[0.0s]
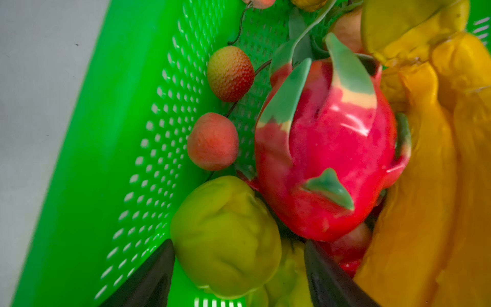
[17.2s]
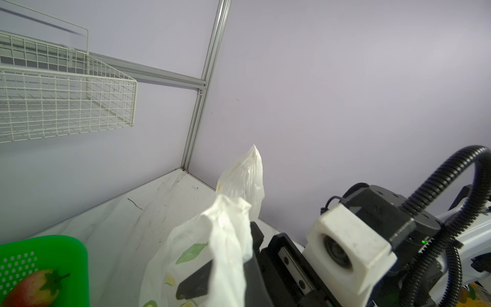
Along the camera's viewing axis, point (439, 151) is 52.2 cm out.
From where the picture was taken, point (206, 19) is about 62.0 cm away.
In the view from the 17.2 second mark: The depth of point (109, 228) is 47.3 cm.
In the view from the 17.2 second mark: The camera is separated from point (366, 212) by 10.0 cm.
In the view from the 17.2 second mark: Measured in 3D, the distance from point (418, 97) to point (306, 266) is 64.4 cm.
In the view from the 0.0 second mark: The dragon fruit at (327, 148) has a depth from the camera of 8.3 cm.
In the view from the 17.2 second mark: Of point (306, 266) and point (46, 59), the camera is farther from point (46, 59).
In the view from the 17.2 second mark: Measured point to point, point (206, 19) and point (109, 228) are 69.6 cm apart.
